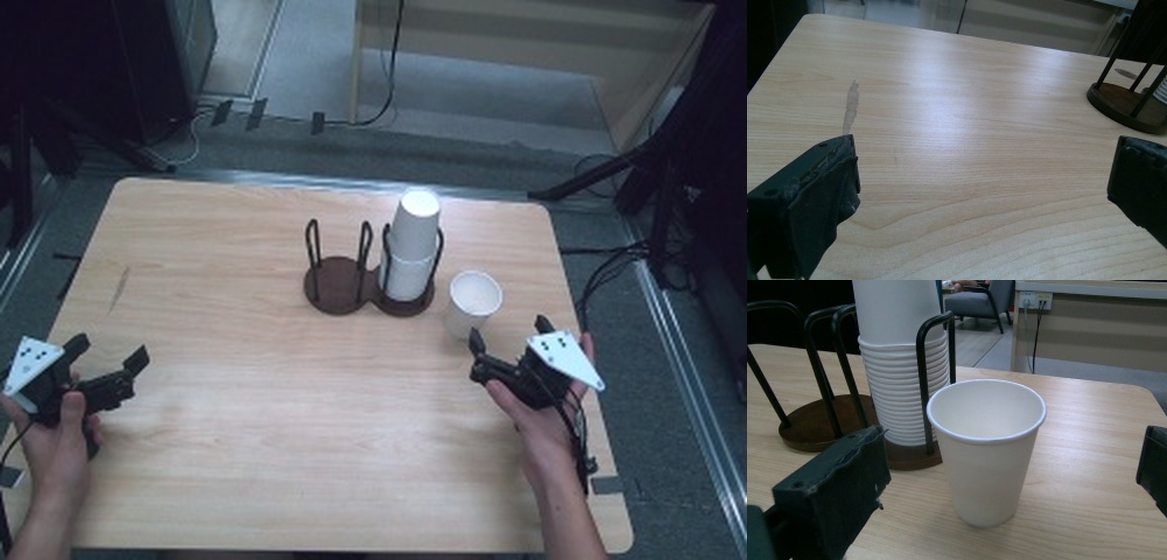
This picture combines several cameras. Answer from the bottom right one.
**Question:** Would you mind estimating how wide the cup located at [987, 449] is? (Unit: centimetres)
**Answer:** 6.1 centimetres

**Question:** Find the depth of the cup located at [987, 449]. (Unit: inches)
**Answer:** 5.3 inches

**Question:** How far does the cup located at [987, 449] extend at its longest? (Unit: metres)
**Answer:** 0.101 metres

